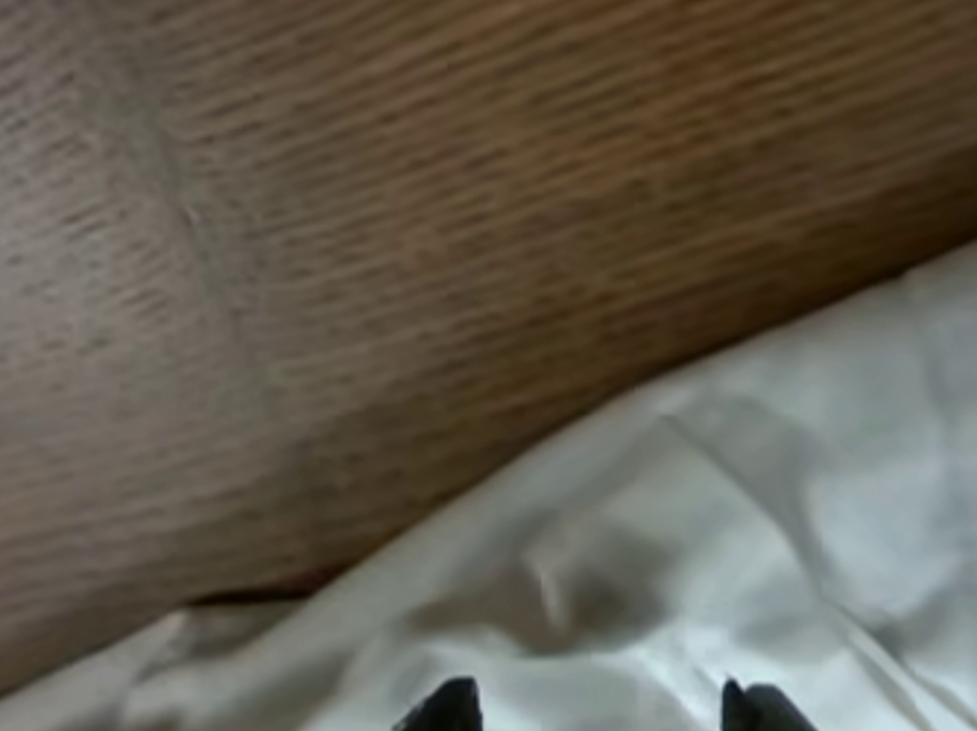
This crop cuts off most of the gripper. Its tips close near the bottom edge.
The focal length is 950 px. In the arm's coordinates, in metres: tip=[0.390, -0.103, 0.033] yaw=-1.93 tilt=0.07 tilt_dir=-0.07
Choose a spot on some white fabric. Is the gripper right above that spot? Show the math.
White fabric: pixel (905, 516)
Where the gripper would land: (631, 551)
Offset right in the picture ≈ 0.034 m
Offset up in the picture ≈ 0.009 m
Picture right, in the arm's axes = (cos(yaw), sin(yaw)) = (cos(-1.93), sin(-1.93)) = (-0.352, -0.936)
Picture up, in the arm's axes = (-sin(yaw), cos(yaw)) = (0.936, -0.352)
Move = offset right × picture right + offset up × picture up = 0.034 × (-0.352, -0.936) + 0.009 × (0.936, -0.352) = (-0.004, -0.035) m
Target = tip + move = (0.390, -0.103) + (-0.004, -0.035) = (0.386, -0.138) m
Distance to move = √((-0.004)² + (-0.035)²) = 0.035 m
Lined up (within 0.02 m)? 0.035 ≥ 0.02, so no
